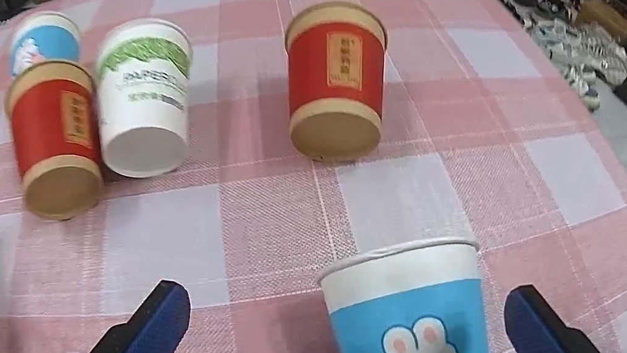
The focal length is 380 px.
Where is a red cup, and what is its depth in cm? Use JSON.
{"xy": [334, 85], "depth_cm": 20.2}
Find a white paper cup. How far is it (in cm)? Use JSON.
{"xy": [144, 96], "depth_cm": 18.7}
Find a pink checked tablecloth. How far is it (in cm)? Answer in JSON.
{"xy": [246, 233], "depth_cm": 20.6}
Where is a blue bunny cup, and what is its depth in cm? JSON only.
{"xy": [410, 343], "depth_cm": 12.2}
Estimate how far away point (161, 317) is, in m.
0.091
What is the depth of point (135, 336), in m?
0.077
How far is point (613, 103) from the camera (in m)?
1.114
